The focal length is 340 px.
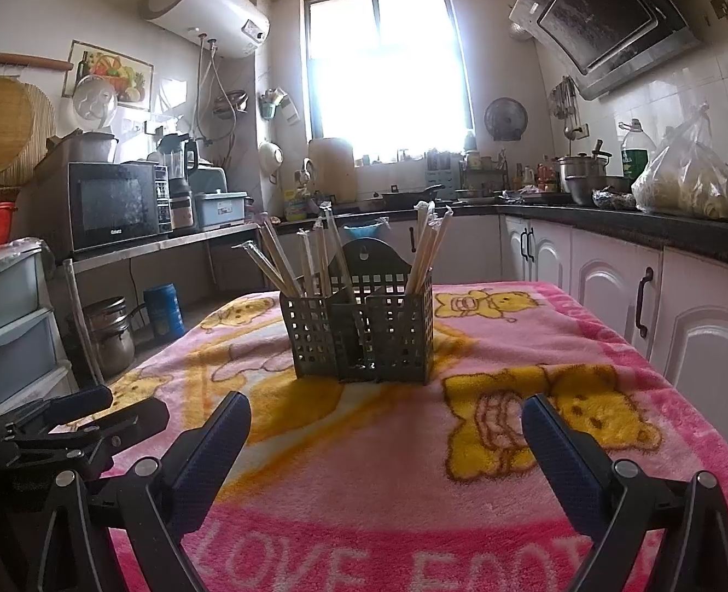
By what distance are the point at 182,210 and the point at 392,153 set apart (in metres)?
1.475

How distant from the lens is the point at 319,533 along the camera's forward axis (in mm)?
185

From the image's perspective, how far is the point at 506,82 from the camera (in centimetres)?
177.2

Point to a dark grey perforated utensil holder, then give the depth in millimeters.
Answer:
(362, 331), 379 millimeters

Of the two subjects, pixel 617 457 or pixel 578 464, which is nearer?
pixel 578 464

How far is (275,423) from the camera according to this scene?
1.057 feet

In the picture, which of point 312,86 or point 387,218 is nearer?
point 387,218

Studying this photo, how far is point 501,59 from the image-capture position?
173.7 cm

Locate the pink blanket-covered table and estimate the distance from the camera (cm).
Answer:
[389, 491], 21.9 cm

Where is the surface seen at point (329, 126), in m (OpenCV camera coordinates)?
(-0.263, -1.220, 2.191)

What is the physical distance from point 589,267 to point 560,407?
21.50 inches

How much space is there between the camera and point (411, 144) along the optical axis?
2.104m

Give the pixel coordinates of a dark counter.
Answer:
[663,228]

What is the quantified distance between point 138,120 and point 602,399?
6.268 feet

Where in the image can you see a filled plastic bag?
[690,180]

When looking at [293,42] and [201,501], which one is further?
[293,42]

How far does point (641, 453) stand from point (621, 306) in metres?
0.458

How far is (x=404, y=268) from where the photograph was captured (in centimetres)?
41.5

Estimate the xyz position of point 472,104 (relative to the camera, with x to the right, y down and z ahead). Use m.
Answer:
(0.691, -1.274, 1.872)

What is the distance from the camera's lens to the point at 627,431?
21.2 centimetres

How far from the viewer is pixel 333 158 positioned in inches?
83.18
